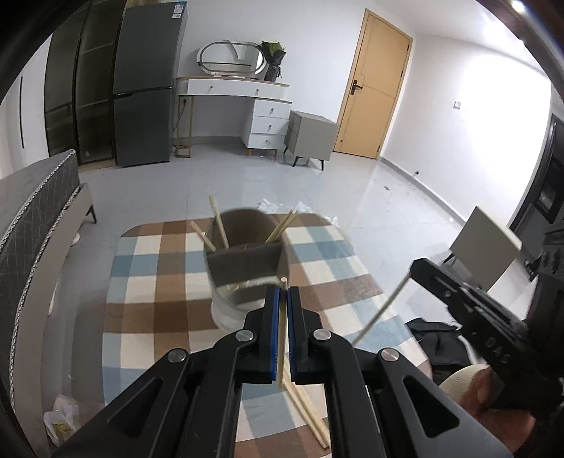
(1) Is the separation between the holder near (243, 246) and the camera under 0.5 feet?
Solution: nope
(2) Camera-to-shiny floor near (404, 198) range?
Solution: 6.4 feet
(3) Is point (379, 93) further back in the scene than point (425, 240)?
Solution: yep
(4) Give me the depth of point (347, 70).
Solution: 6.2 feet
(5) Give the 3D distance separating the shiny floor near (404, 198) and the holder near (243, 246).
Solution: 7.1 feet
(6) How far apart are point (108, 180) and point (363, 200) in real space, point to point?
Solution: 6.6 feet
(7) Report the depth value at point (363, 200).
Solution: 5.4 feet
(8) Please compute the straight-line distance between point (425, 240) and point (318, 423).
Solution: 5.1 feet
